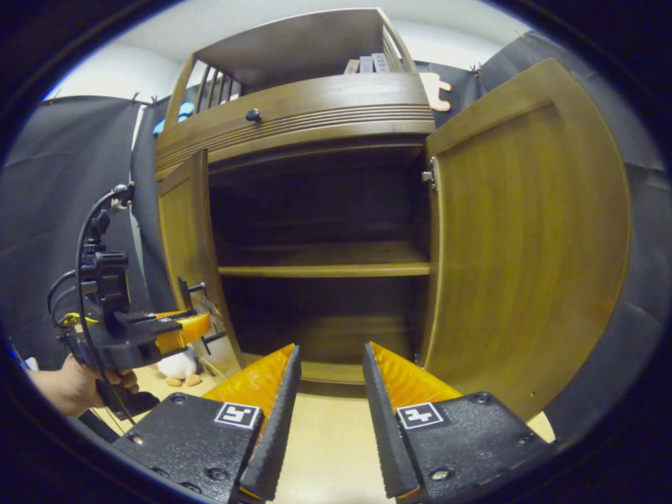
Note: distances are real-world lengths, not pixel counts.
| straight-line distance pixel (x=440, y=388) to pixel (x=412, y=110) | 14.7 inches |
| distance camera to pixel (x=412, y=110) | 11.0 inches |
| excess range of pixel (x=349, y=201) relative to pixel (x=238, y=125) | 13.6 inches |
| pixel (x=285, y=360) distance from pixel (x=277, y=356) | 0.3 inches |
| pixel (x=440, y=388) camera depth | 3.1 inches |
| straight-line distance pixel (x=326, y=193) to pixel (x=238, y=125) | 14.9 inches |
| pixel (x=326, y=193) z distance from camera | 26.2 inches |
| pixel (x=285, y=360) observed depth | 4.7 inches |
